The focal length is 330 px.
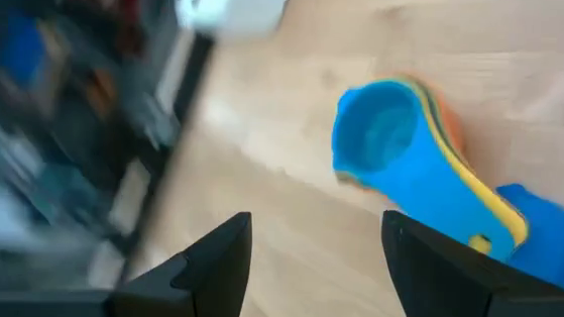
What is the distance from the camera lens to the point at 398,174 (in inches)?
7.61

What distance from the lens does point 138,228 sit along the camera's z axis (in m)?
0.60

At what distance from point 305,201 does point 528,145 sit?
190mm

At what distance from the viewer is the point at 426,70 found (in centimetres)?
26.9

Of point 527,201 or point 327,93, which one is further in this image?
point 327,93

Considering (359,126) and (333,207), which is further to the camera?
(333,207)

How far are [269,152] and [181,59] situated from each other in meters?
0.35

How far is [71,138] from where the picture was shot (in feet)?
1.76

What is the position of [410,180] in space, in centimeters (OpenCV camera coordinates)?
(7.4, 1.3, 18.8)

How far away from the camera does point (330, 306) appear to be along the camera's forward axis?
0.28 meters

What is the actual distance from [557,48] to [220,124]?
0.40 m

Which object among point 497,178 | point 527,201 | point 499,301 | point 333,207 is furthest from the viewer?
point 333,207

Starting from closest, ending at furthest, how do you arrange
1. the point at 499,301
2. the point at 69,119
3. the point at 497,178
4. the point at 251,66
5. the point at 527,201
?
the point at 499,301, the point at 527,201, the point at 497,178, the point at 251,66, the point at 69,119

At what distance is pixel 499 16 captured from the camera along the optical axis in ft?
0.78

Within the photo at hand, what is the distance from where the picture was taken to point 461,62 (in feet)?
0.82

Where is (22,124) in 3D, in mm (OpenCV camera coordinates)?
(-403, -52, 507)

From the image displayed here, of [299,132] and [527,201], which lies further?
[299,132]

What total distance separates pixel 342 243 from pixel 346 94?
129 mm

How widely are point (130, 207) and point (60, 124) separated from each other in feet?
0.58

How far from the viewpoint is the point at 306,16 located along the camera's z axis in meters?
0.41

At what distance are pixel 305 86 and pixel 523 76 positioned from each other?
0.21 meters

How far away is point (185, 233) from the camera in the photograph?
0.50 meters

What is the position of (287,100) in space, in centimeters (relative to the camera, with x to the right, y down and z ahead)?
(0.6, -6.9, 39.6)
